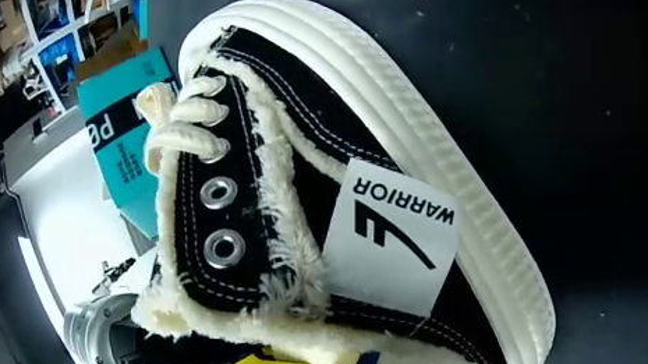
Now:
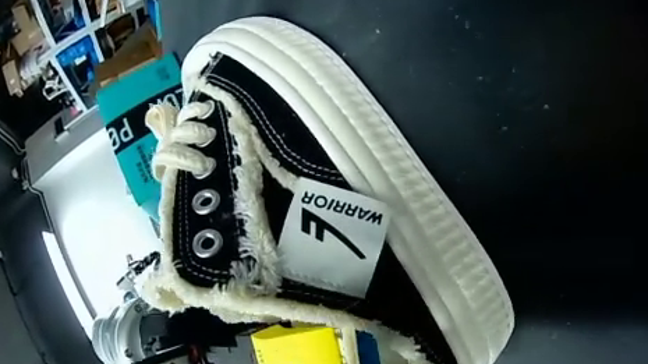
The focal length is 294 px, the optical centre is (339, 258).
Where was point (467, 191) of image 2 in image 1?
[520, 190]
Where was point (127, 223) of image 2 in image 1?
[104, 228]
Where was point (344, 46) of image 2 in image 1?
[378, 27]
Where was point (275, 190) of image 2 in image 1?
[311, 177]
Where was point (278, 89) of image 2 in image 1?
[309, 64]
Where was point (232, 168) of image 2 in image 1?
[252, 149]
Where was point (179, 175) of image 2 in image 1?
[181, 159]
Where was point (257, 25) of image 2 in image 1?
[276, 1]
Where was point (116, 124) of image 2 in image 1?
[97, 120]
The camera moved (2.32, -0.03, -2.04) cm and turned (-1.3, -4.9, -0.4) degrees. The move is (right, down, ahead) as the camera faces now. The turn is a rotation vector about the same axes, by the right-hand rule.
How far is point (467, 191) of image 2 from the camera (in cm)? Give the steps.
In image 1: (520, 190)
Lens distortion: too large to triangulate
Estimated depth ≈ 10.3 cm
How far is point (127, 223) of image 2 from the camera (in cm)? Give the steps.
In image 1: (104, 228)
Lens distortion: too large to triangulate
Estimated depth ≈ 221.5 cm
